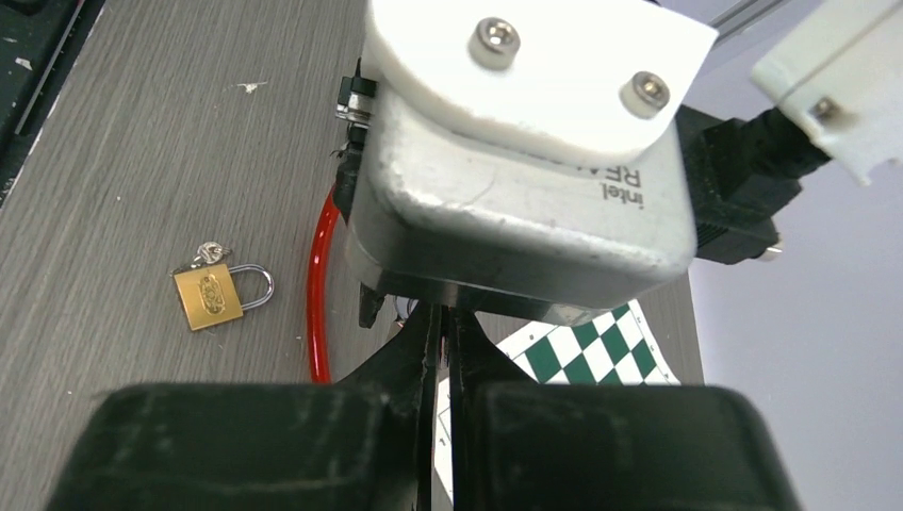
Would the padlock make it through a 2 cm-wide passage?
=> No.
Estimate the camera's range to the padlock. Report lengths in cm.
=> Approx. 28.6 cm.
The padlock — how long is it (cm)?
=> Approx. 5.8 cm.
